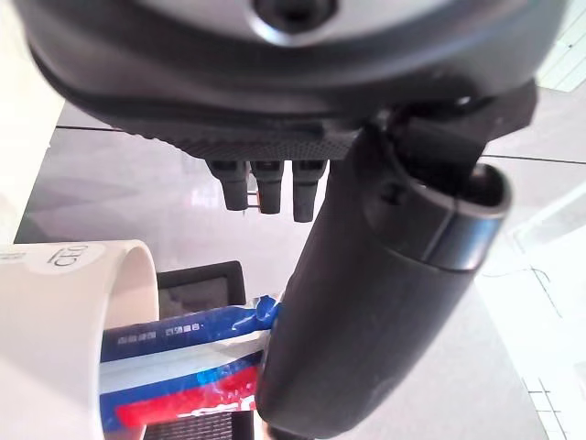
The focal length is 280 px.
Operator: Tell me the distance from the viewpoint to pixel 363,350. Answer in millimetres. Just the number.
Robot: 63
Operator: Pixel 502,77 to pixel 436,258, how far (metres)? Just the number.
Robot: 0.032
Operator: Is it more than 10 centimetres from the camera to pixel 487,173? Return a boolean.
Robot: false
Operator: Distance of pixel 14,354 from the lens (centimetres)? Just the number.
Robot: 6.3
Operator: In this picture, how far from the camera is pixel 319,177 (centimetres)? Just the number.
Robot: 14.8
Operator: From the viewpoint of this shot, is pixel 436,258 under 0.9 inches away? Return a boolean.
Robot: false
